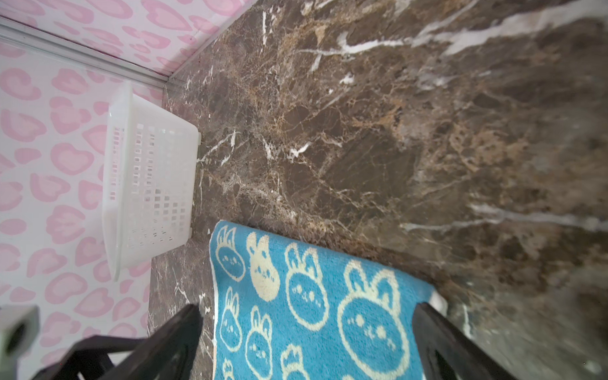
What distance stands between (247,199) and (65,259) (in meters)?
0.611

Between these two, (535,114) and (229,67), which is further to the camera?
(229,67)

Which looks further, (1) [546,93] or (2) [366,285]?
(2) [366,285]

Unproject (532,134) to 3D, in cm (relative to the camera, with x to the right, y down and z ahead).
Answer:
(10.2, -2.3, 9.8)

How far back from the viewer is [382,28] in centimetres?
15.1

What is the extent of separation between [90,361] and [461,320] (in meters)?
0.327

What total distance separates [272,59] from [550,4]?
0.213 meters

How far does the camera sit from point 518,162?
10.1 centimetres

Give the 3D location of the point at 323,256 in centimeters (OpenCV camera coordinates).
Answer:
(1.5, 4.8, 17.0)

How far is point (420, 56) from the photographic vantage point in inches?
5.22

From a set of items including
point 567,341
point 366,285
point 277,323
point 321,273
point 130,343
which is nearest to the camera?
point 567,341

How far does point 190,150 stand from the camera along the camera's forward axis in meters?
0.373

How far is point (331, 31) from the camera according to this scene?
0.603 ft

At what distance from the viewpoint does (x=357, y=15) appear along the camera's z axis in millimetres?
166

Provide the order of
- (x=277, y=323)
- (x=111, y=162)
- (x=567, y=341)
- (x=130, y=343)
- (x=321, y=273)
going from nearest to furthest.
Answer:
(x=567, y=341) < (x=321, y=273) < (x=277, y=323) < (x=130, y=343) < (x=111, y=162)

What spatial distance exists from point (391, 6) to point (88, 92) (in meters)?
0.719

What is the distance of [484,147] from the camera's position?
0.109m

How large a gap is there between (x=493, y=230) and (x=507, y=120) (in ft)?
0.163

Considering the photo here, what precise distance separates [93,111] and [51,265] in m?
0.362

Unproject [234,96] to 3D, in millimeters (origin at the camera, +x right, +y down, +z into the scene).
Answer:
(-94, -119, 303)

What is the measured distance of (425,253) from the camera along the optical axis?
12.7cm

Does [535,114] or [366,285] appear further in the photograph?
[366,285]

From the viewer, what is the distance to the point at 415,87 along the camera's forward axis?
0.134m
